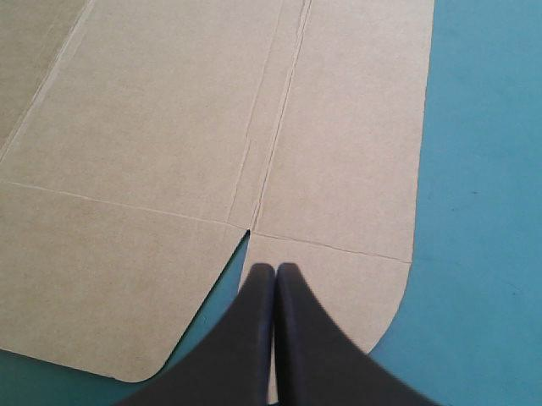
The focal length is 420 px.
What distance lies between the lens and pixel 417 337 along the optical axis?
0.758 ft

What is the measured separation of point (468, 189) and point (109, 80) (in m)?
0.27

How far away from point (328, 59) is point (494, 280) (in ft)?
0.62

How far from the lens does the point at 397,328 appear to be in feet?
0.77

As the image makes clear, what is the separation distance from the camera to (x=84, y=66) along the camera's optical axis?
12.91 inches

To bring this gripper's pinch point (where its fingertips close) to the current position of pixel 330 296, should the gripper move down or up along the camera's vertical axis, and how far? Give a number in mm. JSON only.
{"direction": "down", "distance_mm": 33}

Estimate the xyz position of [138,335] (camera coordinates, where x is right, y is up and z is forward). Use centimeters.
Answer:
(-7.4, -8.6, 23.7)

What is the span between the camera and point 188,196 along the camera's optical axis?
0.27 m

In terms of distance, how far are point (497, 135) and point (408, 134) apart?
0.192 ft

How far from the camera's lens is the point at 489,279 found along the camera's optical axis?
0.795 ft

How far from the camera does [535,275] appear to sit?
0.24 metres

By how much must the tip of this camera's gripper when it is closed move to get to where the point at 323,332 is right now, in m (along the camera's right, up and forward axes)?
(0.009, 0.003, -0.040)

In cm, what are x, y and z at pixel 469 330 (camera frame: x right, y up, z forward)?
(11.0, -8.1, 23.2)

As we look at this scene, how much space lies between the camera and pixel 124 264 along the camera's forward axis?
10.07 inches

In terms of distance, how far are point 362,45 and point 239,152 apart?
130 mm

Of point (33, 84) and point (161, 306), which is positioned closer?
point (161, 306)

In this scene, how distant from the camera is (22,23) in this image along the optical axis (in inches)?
13.84

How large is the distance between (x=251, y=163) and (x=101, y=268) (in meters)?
0.11

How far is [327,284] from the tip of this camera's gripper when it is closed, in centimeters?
13.0

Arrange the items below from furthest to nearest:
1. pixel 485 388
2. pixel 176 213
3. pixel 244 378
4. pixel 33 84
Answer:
pixel 33 84 → pixel 176 213 → pixel 485 388 → pixel 244 378

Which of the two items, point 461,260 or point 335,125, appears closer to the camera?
point 461,260

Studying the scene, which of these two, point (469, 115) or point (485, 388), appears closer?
point (485, 388)

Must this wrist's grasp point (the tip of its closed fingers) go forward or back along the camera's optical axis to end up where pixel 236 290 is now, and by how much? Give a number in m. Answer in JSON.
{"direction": "forward", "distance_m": 0.124}

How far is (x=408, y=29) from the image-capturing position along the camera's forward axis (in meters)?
0.33

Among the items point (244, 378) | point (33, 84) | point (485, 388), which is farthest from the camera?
point (33, 84)

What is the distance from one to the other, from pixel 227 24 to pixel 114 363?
0.842 ft

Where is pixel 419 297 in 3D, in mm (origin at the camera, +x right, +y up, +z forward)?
(85, -65, 240)
